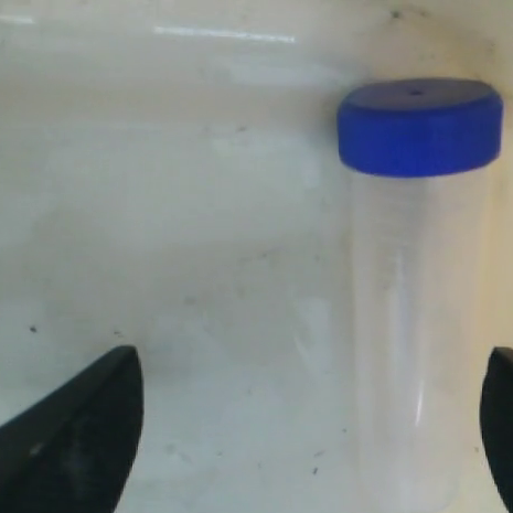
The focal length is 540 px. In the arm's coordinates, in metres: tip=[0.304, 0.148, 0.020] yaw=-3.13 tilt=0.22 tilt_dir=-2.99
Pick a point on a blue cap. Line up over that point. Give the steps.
Blue cap: at (420, 126)
Spot straight below the gripper: (302, 348)
Error right in the picture ≈ 0.016 m
Error up in the picture ≈ 0.058 m
Picture right, in the arm's axes = (cos(yaw), sin(yaw)) = (cos(-3.13), sin(-3.13)) = (-1.000, -0.012)
Picture up, in the arm's axes = (-sin(yaw), cos(yaw)) = (0.012, -1.000)
Move = error right × picture right + error up × picture up = 0.016 × (-1.000, -0.012) + 0.058 × (0.012, -1.000) = (-0.015, -0.058) m
New position = tip + move = (0.304, 0.148) + (-0.015, -0.058) = (0.289, 0.090) m
Distance to move = √((-0.015)² + (-0.058)²) = 0.060 m
Lined up before moving (within 0.02 m)? 0.060 ≥ 0.02, so no
